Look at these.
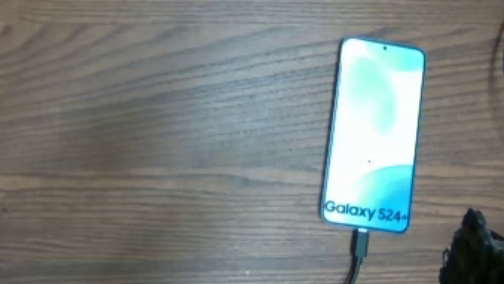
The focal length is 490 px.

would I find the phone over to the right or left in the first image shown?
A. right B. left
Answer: A
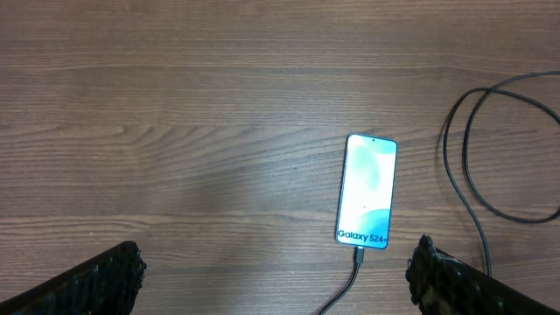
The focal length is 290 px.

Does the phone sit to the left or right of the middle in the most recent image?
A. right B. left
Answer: A
